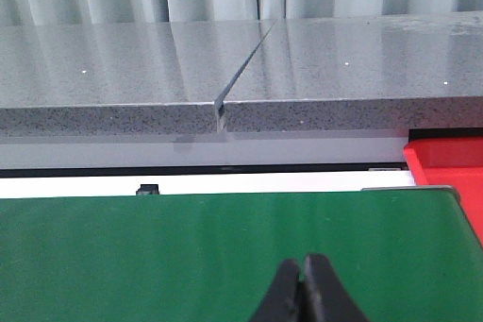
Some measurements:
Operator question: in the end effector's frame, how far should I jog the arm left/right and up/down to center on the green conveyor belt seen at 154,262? Left 4.0 inches, then down 3.9 inches.
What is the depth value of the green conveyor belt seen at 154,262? 12.4 inches.
